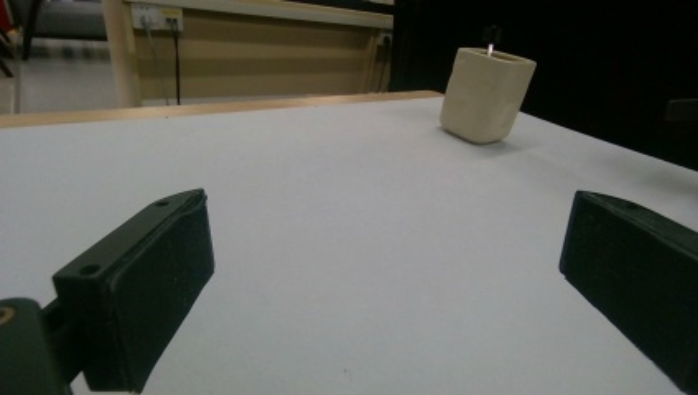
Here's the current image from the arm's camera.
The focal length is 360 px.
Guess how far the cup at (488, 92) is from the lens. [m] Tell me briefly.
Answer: I'd say 0.438 m.
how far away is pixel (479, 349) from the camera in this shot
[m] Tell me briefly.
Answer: It's about 0.191 m away.
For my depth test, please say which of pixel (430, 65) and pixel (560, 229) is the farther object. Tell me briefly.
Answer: The more distant is pixel (430, 65).
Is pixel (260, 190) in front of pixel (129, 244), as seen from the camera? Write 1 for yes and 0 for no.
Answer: 0
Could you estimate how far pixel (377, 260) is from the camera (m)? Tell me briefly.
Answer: The camera is 0.241 m from pixel (377, 260).
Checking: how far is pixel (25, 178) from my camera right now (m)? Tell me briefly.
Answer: 0.256 m from the camera.
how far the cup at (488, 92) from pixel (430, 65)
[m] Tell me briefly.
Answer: I'd say 0.985 m.
